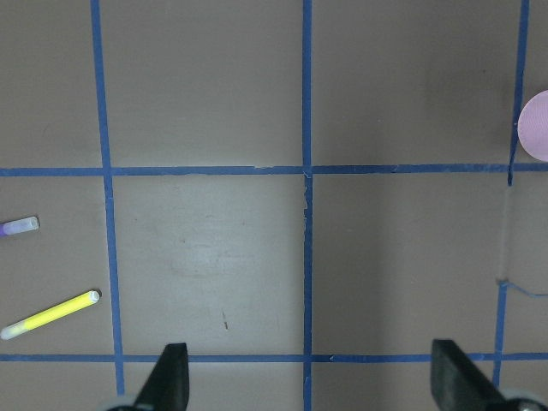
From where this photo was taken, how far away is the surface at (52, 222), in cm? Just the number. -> 48.6
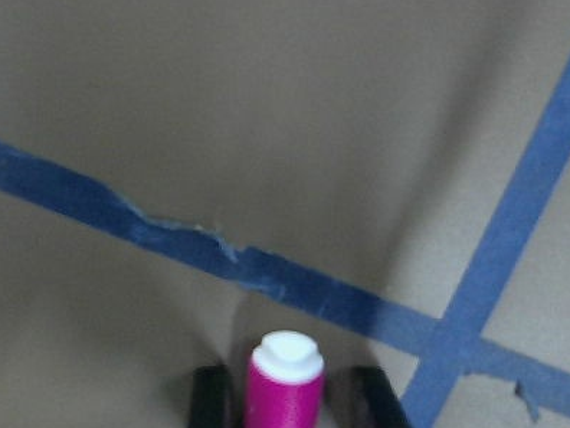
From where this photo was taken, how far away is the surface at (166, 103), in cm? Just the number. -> 13.6
